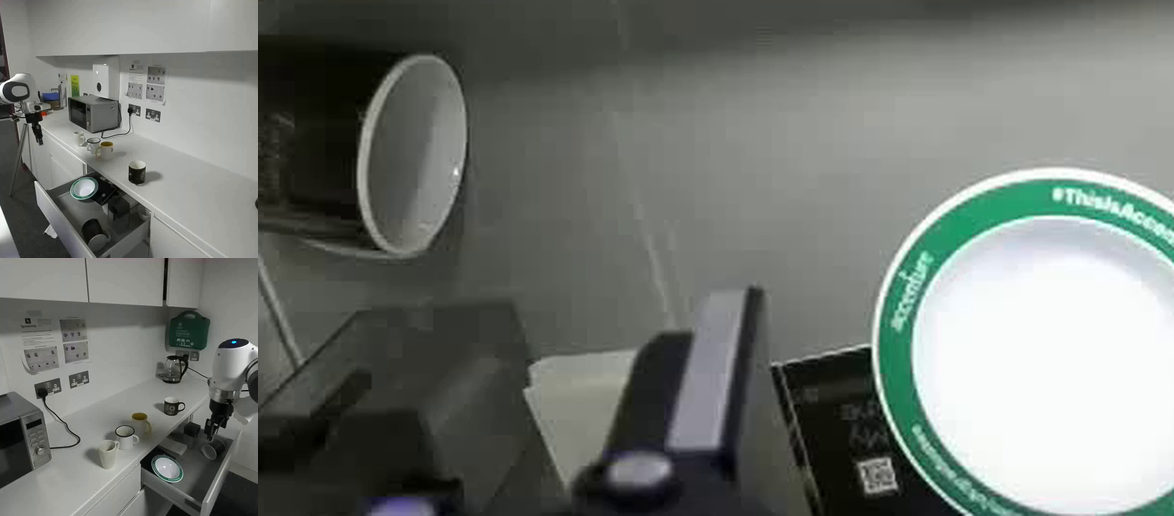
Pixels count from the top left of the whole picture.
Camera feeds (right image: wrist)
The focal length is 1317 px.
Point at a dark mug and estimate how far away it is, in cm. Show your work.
Pixel: (301, 143)
Edges: (290, 238), (321, 40)
Span in the image = √((321 - 290)² + (238 - 40)²) = 200 px
Real span ≈ 8.3 cm
Distance = focal length · real span / span in the image = 1317 · 8.3 / 200 = 54.7 cm
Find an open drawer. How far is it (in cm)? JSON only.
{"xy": [897, 19], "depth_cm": 54.9}
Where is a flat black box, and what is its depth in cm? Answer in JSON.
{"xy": [882, 442], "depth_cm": 61.8}
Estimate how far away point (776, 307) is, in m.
0.618
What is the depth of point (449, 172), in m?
0.601
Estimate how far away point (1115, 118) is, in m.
0.549
